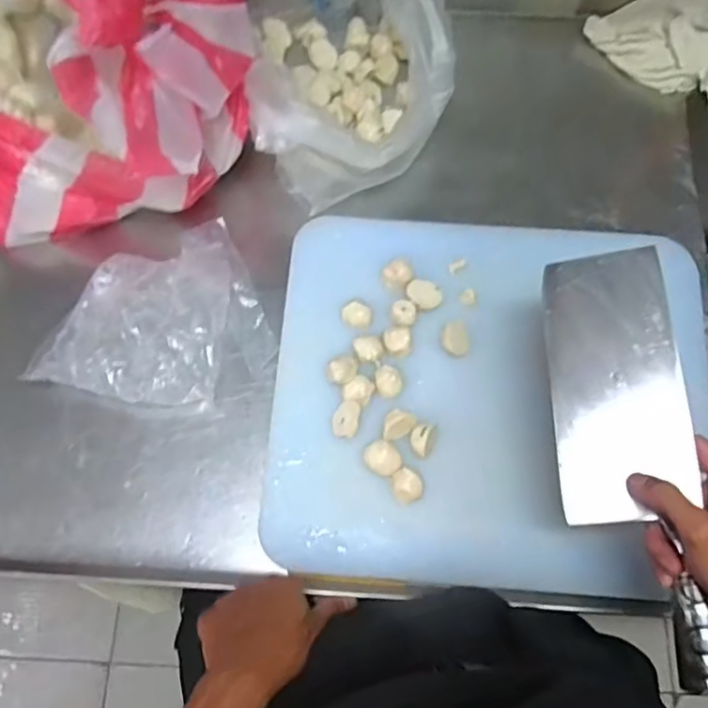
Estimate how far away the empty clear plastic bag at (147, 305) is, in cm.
55.3
